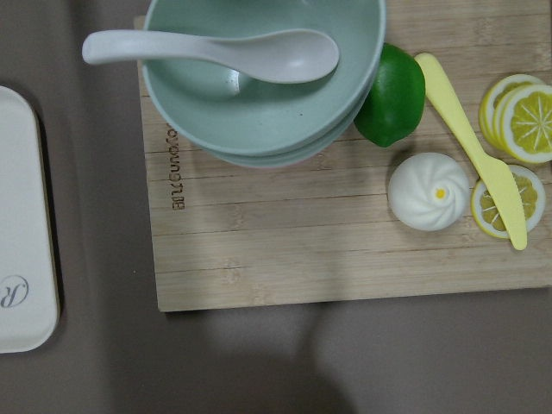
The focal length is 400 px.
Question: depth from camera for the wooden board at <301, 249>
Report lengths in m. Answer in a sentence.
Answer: It's 0.326 m away.

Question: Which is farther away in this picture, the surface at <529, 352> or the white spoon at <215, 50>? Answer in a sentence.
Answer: The surface at <529, 352> is further.

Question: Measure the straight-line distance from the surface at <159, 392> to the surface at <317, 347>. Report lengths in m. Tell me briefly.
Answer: About 0.144 m.

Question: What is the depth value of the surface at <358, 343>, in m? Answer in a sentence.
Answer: I'd say 0.347 m.

